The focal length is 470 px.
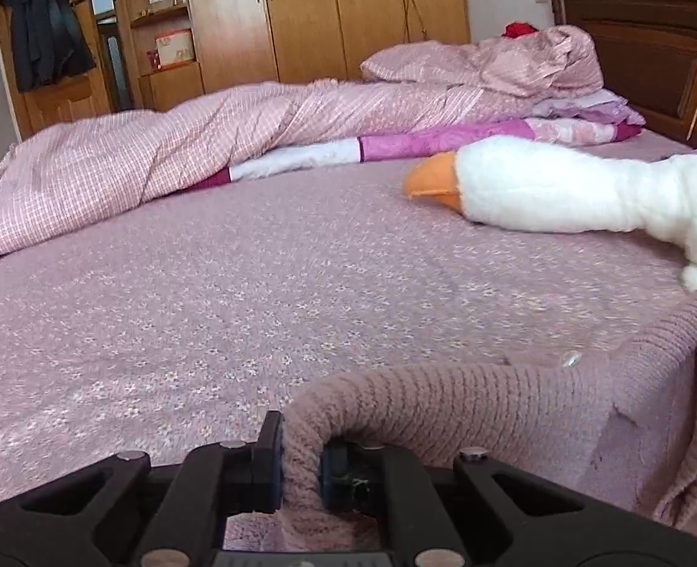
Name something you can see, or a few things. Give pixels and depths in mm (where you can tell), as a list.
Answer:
- dark headboard [689,48]
- dusty-pink knitted garment [503,410]: 126 mm
- white plush goose [584,190]: 529 mm
- bunched pink checked quilt [155,153]: 867 mm
- purple flowered sheet [193,310]: 492 mm

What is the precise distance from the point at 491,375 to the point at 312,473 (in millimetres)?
58

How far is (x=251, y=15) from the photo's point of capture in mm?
2237

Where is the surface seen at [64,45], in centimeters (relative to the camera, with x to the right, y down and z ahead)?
(-165.2, -147.6, 213.9)

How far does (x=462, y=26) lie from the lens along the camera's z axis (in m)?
2.496

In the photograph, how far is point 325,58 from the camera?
7.996ft

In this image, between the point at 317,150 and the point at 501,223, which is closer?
the point at 501,223

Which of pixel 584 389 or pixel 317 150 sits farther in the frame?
pixel 317 150

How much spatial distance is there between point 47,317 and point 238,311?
0.874 feet

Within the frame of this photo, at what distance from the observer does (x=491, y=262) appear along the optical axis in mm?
531

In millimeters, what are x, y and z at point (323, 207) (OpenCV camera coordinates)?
(-38, -122, 737)

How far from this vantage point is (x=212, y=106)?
37.46 inches

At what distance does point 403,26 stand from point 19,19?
2.357 meters

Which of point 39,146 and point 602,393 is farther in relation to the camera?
point 39,146

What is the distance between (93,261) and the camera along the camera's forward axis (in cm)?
64.0

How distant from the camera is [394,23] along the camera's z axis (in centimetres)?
242.4

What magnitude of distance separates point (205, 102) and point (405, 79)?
56.8cm

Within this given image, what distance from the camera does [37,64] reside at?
210.4 cm
